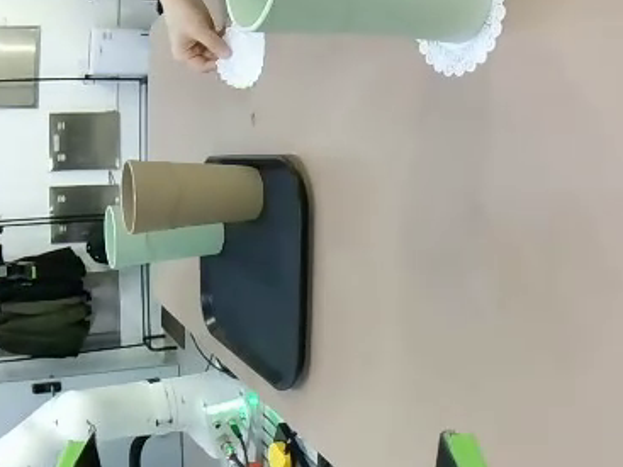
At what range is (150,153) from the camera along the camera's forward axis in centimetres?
123.6

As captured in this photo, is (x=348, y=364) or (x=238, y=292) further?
(x=238, y=292)

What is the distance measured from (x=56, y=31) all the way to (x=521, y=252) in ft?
14.679

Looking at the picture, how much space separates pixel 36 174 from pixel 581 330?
4.393m

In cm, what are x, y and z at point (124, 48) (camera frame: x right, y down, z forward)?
(-134.5, -138.9, 426.6)

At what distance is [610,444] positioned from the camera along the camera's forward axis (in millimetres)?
308

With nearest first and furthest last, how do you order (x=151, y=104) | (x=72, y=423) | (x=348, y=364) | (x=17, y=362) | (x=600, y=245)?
1. (x=600, y=245)
2. (x=348, y=364)
3. (x=72, y=423)
4. (x=151, y=104)
5. (x=17, y=362)

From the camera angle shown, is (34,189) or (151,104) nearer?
(151,104)

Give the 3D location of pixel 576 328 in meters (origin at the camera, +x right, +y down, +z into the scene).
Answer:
(0.156, 0.052, 0.336)

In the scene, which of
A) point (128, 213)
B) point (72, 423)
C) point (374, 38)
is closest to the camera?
point (374, 38)

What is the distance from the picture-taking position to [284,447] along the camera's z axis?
3.259 ft

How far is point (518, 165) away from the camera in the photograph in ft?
1.229

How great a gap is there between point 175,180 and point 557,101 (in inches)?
17.39

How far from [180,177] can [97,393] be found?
1.888 ft

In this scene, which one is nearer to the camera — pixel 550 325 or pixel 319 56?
pixel 550 325

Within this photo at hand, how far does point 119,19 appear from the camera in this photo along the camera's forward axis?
4.288m

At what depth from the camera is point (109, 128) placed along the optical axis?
434.9 cm

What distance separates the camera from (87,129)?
14.026 ft

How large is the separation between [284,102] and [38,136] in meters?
3.988

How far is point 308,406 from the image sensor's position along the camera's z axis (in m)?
0.649

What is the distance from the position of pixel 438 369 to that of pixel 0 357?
4354mm

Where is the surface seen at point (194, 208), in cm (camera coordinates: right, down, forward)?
(-13.1, -2.9, 68.2)

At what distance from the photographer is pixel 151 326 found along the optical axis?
4650 millimetres
